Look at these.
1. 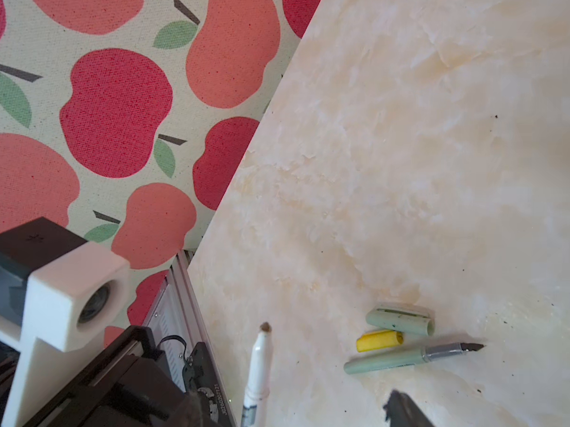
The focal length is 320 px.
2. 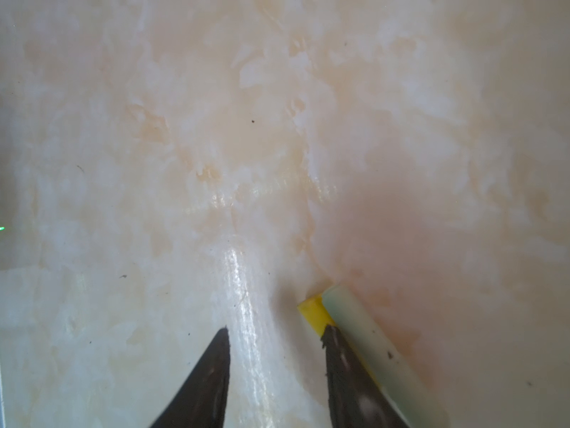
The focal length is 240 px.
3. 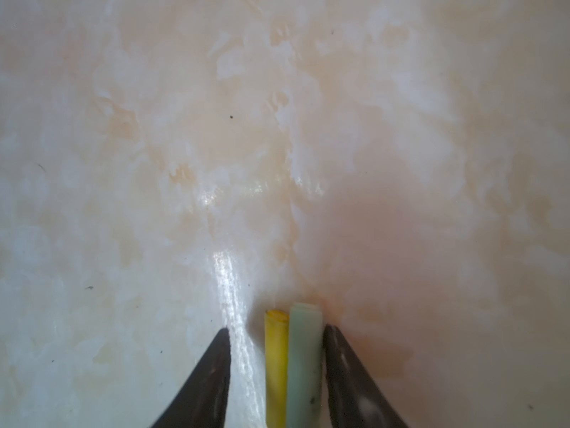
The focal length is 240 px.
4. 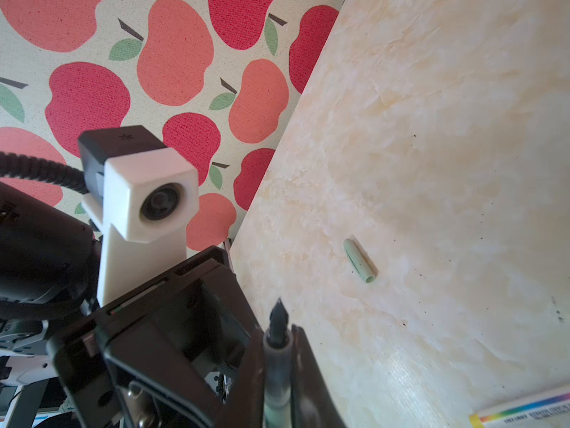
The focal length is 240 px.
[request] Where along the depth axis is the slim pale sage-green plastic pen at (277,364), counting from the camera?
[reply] About 7.8 centimeters.
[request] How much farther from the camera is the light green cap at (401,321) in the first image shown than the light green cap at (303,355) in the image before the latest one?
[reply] 17.4 centimeters.
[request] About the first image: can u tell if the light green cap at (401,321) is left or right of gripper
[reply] Right.
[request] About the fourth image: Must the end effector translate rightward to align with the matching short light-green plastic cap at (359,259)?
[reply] Yes.
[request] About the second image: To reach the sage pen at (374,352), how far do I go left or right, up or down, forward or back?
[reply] 4.1 centimeters right / 0.6 centimeters down / 0.1 centimeters back.
